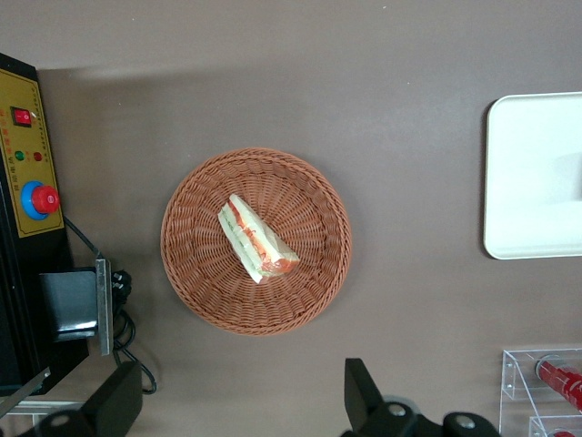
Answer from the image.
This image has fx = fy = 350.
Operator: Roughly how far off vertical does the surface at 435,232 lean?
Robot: 90 deg.
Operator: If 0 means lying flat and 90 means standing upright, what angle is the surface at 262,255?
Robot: 38 deg.
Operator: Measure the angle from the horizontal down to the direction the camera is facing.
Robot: 84 deg.
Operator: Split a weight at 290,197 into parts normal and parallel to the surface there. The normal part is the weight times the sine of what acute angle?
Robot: 88 deg.
